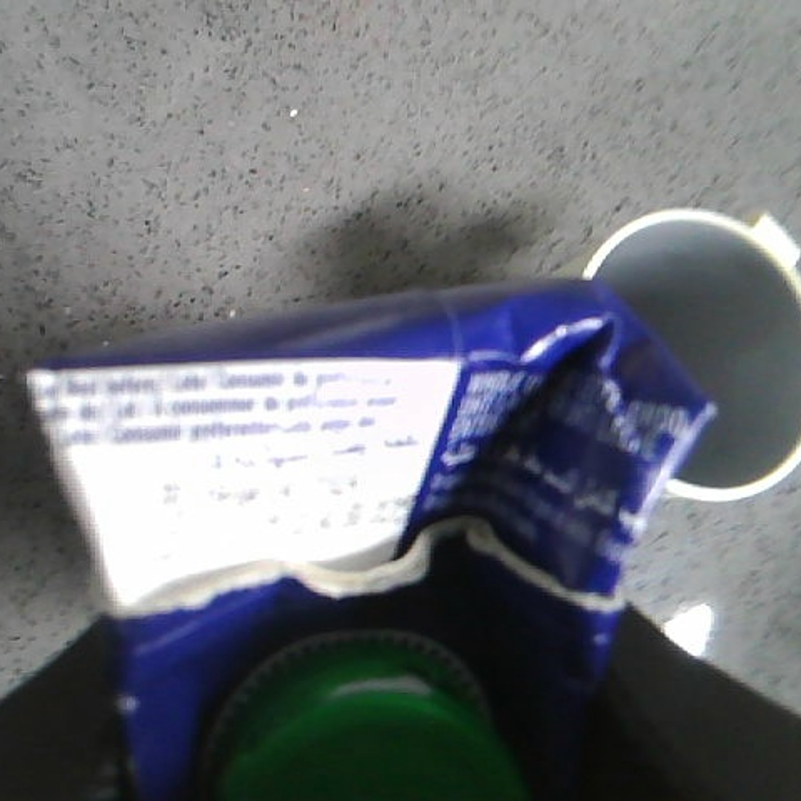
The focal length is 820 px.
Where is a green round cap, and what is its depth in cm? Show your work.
Pixel: (364, 716)
Opposite edges: (222, 715), (486, 715)
Span in the image = 486 - 222 = 264 px
Real span ~ 2.5 cm
Distance = focal length * real span / span in the image = 820 * 2.5 / 264 = 7.8 cm
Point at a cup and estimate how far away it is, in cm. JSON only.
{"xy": [711, 279], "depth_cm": 25.6}
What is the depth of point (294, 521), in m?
0.074
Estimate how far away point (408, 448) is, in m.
0.075
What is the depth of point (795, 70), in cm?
38.1
